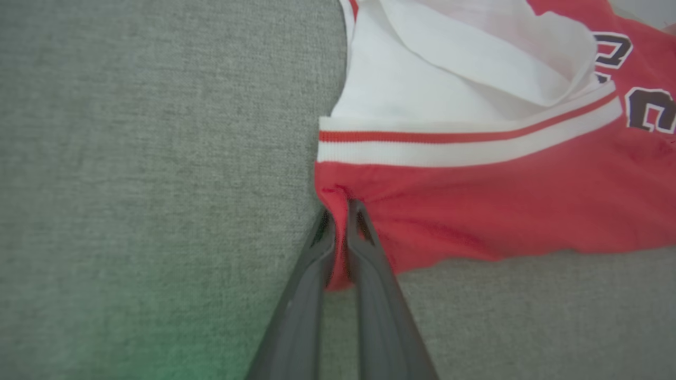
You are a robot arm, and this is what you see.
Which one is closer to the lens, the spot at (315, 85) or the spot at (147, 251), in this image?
The spot at (147, 251)

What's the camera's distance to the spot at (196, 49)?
3.9 inches

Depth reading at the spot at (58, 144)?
3.2 inches

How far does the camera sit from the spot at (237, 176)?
3.6 inches

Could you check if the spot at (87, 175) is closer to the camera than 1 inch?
No

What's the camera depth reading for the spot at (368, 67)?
4.5 inches

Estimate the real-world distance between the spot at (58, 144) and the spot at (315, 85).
3.6 inches

